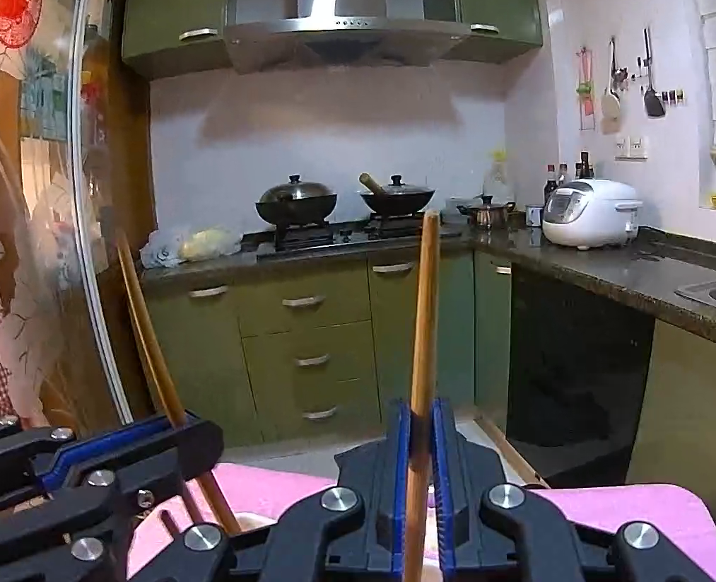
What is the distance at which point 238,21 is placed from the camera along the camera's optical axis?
1.706 metres

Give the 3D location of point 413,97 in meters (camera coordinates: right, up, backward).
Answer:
(0.247, 0.933, -1.938)

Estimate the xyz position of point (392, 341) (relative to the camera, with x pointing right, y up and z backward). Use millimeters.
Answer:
(126, -184, -1593)

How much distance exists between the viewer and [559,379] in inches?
43.04

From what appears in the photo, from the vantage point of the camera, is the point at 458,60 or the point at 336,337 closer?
the point at 336,337

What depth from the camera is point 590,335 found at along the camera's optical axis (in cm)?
94.3

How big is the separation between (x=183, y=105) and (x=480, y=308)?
157.9cm

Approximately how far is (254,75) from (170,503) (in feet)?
6.077

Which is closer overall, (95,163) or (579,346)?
(579,346)

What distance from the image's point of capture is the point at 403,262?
1.529m

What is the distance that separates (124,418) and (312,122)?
4.744 ft

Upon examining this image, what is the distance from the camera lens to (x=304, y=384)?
1571 mm

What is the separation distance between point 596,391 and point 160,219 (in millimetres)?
1843

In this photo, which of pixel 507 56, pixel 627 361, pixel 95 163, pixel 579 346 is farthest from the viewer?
pixel 507 56

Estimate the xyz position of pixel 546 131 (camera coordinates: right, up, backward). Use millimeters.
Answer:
(808, 714, -1702)

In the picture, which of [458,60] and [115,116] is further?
[458,60]

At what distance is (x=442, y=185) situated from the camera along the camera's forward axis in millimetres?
2042

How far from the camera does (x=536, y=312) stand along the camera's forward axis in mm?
1186

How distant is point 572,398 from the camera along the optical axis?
104.0cm

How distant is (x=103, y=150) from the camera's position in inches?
53.53

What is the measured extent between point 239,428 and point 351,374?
487mm

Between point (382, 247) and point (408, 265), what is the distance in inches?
4.41

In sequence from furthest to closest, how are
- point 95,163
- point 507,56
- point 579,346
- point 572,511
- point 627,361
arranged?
point 507,56 → point 95,163 → point 579,346 → point 627,361 → point 572,511
